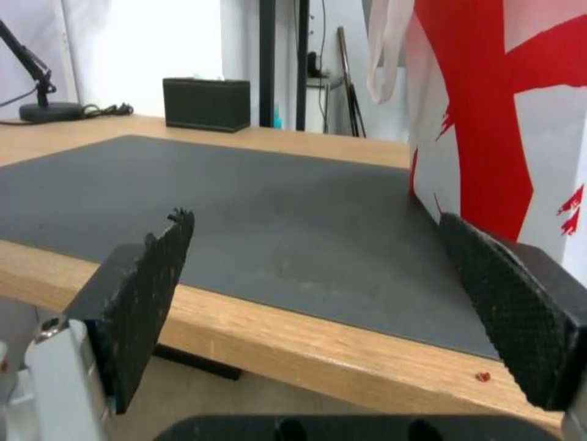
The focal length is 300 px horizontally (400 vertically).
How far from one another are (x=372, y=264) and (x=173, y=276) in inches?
9.18

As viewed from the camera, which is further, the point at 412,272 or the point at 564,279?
the point at 412,272

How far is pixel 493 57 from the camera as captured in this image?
0.699ft

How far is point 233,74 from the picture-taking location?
949 mm

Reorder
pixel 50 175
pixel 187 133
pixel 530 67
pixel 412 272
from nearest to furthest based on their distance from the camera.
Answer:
pixel 530 67, pixel 412 272, pixel 50 175, pixel 187 133

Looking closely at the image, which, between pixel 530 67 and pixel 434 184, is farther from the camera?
pixel 434 184

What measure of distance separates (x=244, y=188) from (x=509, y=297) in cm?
39.2

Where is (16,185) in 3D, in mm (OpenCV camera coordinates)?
(-409, -35, 432)

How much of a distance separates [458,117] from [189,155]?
0.480 meters

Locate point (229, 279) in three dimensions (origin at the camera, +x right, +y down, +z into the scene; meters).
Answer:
(-0.062, 0.043, 0.277)

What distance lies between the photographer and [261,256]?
0.308 meters

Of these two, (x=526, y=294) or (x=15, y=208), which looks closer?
(x=526, y=294)

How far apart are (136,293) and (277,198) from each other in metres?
0.343

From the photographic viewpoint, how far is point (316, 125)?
1905 mm

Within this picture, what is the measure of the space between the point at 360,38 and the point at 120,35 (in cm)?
227.0

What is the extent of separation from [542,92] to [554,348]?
17.4 centimetres

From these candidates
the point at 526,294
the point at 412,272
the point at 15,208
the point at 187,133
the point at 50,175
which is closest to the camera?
the point at 526,294

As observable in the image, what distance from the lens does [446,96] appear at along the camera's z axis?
0.266 metres

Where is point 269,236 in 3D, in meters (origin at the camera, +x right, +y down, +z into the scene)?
(-0.030, 0.016, 0.339)

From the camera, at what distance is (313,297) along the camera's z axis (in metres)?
0.263

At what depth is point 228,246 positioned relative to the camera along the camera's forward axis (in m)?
0.319

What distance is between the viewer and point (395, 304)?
0.854 feet

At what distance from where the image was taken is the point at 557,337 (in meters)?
0.071
